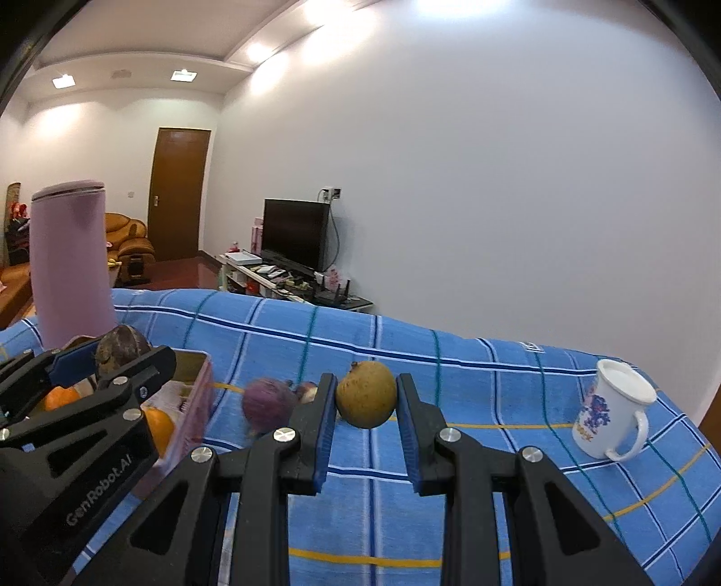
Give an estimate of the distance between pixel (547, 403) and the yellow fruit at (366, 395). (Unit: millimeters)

Around 327 millimeters

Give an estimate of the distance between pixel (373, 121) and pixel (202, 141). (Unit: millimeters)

Around 3424 millimeters

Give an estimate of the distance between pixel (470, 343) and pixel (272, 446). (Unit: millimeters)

Around 326 millimeters

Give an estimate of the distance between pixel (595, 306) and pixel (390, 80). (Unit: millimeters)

Around 1722 millimeters

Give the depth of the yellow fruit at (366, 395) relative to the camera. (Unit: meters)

Around 0.105 meters

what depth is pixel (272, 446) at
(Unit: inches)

Around 2.7 inches

